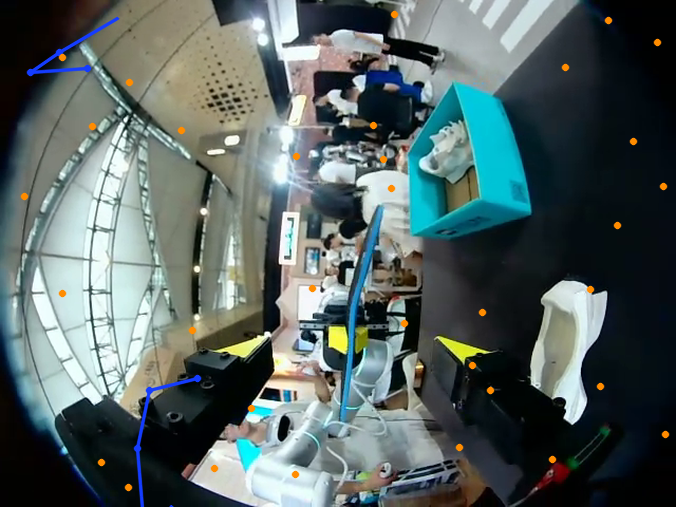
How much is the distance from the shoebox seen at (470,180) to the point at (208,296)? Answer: approx 6.50 m
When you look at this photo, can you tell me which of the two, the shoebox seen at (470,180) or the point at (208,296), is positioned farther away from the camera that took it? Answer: The farther one is the point at (208,296).
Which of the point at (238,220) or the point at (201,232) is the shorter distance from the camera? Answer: It's the point at (201,232).
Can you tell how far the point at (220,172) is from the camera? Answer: Maybe 5.15 m.
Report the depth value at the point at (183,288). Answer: About 4.34 m from the camera.
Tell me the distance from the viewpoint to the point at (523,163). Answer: The depth is 0.33 m.
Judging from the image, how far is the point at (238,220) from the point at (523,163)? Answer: 6.94 m or so.
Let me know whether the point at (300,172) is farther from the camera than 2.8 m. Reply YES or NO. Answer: YES
